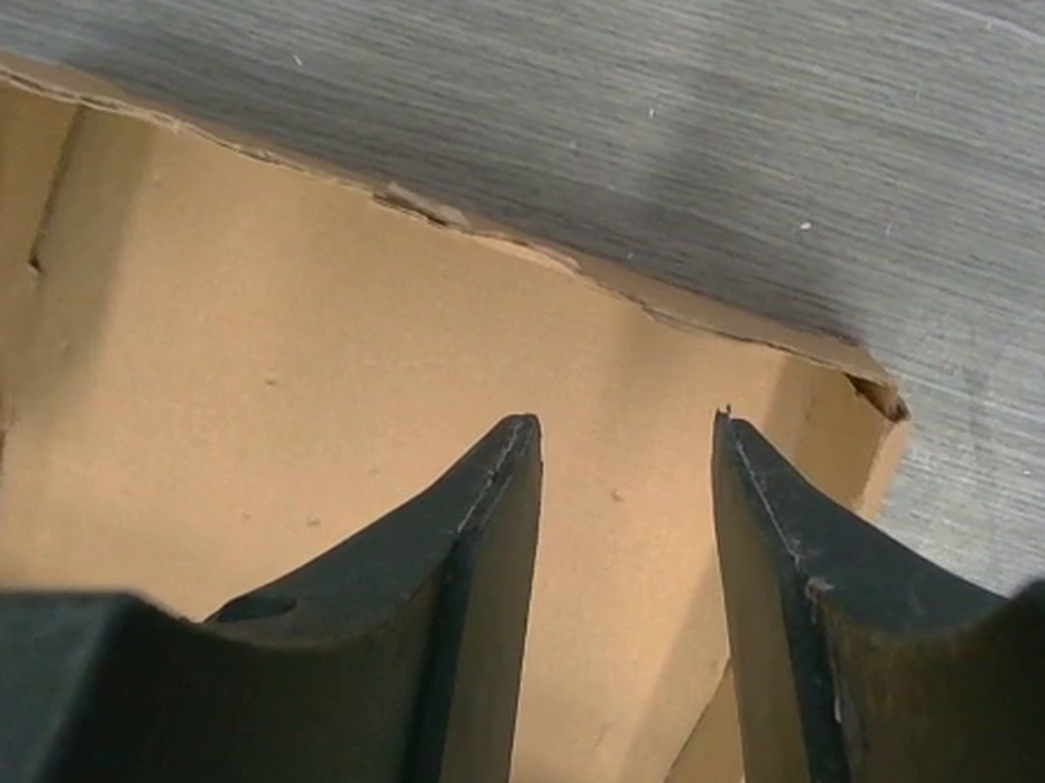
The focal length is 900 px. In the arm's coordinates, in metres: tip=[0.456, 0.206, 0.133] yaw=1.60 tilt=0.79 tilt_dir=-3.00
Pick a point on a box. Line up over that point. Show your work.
Box: at (218, 346)
Spot straight below the gripper: (666, 348)
Error right in the picture ≈ -0.139 m
Error up in the picture ≈ -0.002 m
Picture right, in the arm's axes = (cos(yaw), sin(yaw)) = (cos(1.60), sin(1.60)) = (-0.029, 1.000)
Picture up, in the arm's axes = (-sin(yaw), cos(yaw)) = (-1.000, -0.029)
Move = error right · picture right + error up · picture up = -0.139 · (-0.029, 1.000) + (-0.002) · (-1.000, -0.029) = (0.006, -0.139) m
New position = tip + move = (0.456, 0.206) + (0.006, -0.139) = (0.462, 0.067) m
Length of the move = √(0.006² + (-0.139)²) = 0.139 m
Lined up before the move (within 0.02 m)? 0.139 ≥ 0.02, so no
